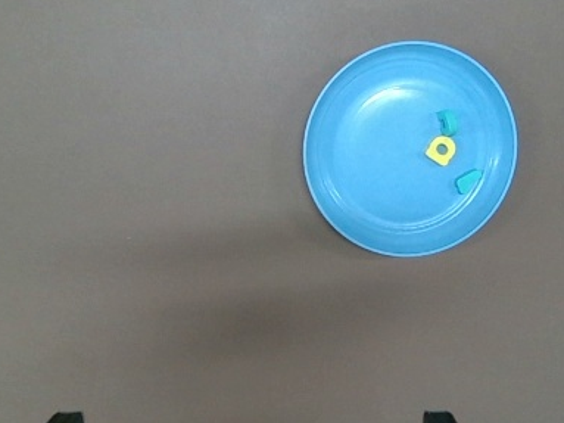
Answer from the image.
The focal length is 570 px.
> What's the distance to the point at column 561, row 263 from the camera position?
About 56.4 cm
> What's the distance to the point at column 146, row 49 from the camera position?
About 52.3 cm
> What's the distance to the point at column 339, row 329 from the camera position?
About 57.4 cm
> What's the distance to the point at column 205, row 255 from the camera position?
About 55.9 cm
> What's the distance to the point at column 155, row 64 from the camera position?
About 52.5 cm
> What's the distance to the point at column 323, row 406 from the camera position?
About 59.0 cm
